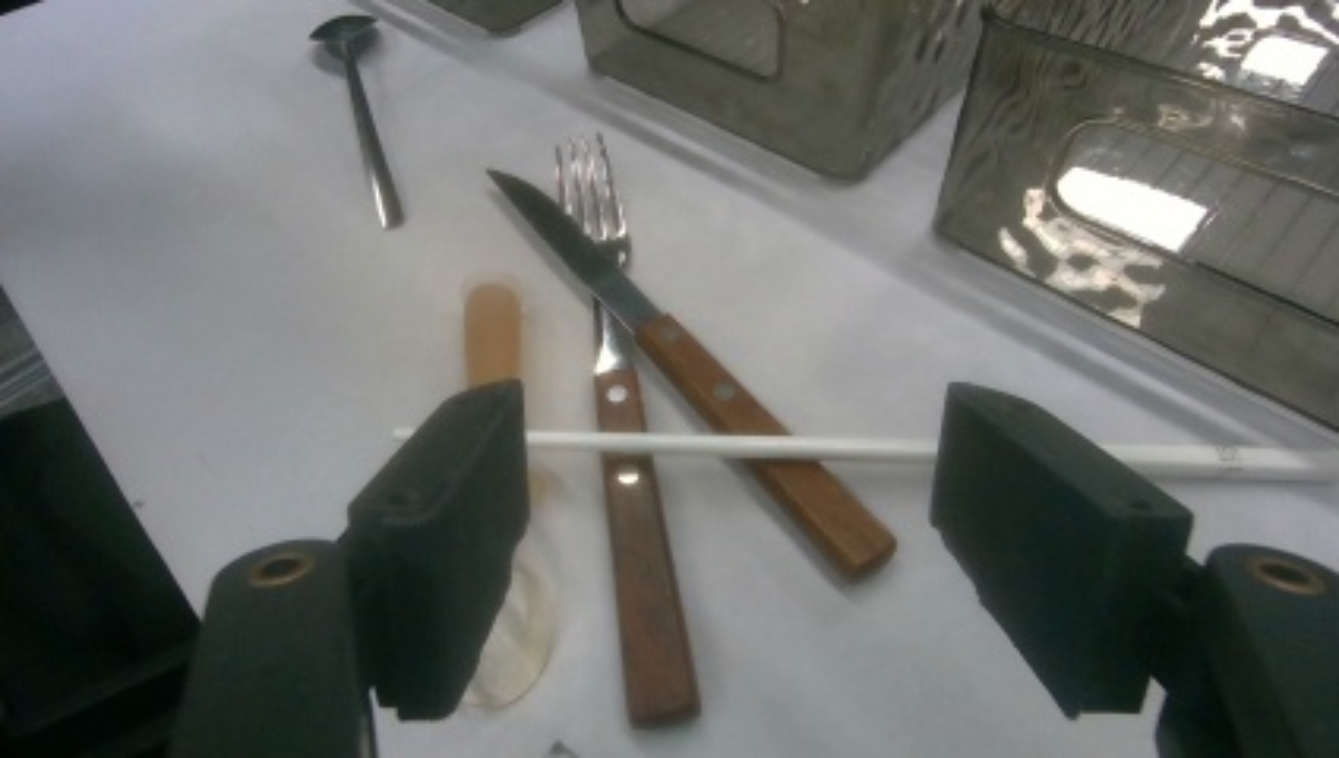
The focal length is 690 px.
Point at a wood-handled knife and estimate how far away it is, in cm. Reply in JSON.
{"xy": [854, 538], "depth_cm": 16.8}
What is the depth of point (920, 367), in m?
0.21
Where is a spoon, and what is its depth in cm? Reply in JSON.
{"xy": [342, 30], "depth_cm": 34.8}
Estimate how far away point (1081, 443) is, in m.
0.08
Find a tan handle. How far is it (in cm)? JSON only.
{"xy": [491, 304], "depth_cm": 22.1}
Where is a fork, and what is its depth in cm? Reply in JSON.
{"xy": [658, 671], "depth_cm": 15.4}
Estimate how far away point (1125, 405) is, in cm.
19.5
